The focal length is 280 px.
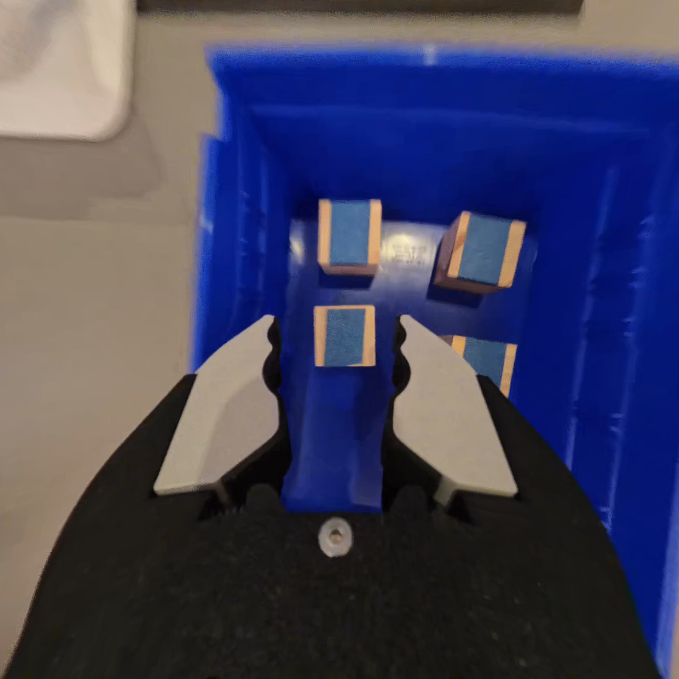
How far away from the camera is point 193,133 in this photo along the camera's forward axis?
0.23 meters

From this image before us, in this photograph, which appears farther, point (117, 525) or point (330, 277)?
point (330, 277)

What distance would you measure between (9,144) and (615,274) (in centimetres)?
44.7

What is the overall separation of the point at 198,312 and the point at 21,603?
348 mm

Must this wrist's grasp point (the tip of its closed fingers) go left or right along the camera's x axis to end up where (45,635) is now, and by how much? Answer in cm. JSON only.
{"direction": "left", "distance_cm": 4.2}

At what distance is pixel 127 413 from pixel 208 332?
0.569ft

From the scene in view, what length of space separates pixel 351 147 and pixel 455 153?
0.192 ft

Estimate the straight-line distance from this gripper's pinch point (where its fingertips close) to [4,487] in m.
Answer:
0.34

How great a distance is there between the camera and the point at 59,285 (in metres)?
0.24

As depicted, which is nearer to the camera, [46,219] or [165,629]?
[165,629]

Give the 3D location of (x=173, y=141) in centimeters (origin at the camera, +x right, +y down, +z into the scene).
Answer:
(-13.3, -15.9, 22.8)

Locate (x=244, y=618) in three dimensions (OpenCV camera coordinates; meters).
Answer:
(-0.013, 0.040, 0.041)

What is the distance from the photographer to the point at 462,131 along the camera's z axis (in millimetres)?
145

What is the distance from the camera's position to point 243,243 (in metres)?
0.15

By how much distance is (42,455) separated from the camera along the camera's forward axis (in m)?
0.24

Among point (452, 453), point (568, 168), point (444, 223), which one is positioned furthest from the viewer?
point (444, 223)

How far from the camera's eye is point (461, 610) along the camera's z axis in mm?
41

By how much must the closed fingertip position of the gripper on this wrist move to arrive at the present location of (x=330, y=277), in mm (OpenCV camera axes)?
(-6, -38, 78)

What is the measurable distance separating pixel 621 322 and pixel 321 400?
185mm

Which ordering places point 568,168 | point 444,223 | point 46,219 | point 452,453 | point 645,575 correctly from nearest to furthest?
1. point 452,453
2. point 645,575
3. point 568,168
4. point 444,223
5. point 46,219

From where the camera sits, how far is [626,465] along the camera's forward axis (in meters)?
0.13

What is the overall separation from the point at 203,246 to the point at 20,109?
26.9 cm

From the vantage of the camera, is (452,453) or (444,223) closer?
(452,453)

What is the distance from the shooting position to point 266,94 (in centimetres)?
13.4

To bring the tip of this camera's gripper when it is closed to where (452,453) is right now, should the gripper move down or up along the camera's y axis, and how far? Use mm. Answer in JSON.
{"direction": "down", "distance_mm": 37}

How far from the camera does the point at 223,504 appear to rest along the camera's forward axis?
63 millimetres

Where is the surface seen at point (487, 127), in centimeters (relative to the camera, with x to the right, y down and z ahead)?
(7.3, -10.5, 14.1)
